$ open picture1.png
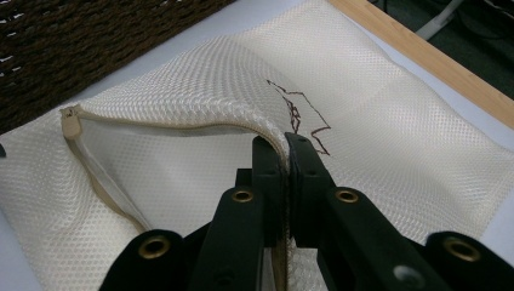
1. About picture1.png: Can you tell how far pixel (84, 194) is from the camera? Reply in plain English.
The depth is 19.6 centimeters.
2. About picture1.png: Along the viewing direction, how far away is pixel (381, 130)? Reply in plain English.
Looks like 26.5 centimeters.
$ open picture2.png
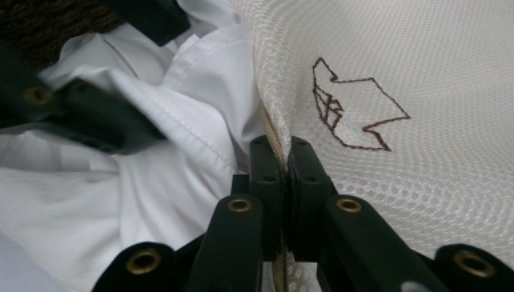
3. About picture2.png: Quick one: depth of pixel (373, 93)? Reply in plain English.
Estimated at 20.8 centimeters.
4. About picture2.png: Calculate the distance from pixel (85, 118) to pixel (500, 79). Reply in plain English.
Around 28.3 centimeters, point to point.
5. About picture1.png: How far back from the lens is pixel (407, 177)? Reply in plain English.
The depth is 23.6 centimeters.
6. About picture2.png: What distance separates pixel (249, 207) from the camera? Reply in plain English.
6.8 centimeters.
